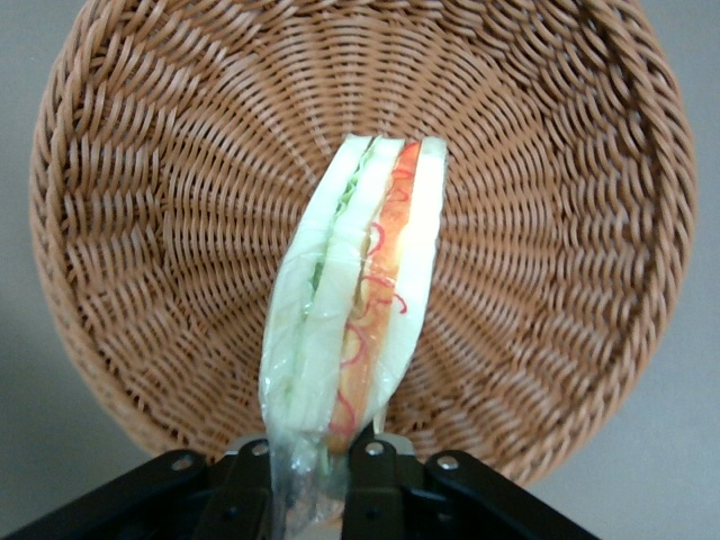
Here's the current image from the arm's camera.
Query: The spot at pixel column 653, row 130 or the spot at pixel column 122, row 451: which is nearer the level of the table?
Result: spot at pixel column 122, row 451
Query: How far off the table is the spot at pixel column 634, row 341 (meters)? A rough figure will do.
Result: 0.06
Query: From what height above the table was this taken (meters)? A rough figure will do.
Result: 0.24
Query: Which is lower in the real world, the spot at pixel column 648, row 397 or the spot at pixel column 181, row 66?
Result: spot at pixel column 648, row 397
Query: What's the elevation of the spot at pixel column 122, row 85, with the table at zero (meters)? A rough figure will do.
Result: 0.03
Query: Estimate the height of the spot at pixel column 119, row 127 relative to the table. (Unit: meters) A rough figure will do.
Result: 0.03
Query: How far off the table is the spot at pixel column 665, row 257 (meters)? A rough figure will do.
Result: 0.05
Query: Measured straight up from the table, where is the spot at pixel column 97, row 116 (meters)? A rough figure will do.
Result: 0.04
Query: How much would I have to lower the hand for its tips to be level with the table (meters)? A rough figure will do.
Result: 0.09
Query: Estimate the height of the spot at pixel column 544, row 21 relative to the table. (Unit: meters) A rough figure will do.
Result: 0.03
